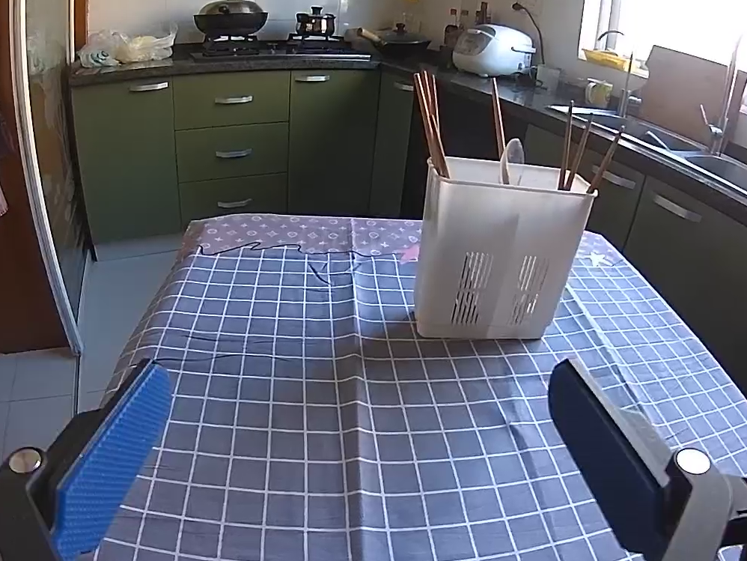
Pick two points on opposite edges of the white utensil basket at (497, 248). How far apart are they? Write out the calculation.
Physical span ≈ 16.4 cm
Edges: (493, 339), (514, 165)
Span in pixels = √((514 - 493)² + (339 - 165)²) = 175 px
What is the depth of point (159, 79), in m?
1.527
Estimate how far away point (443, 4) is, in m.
2.085
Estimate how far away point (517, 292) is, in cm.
39.4
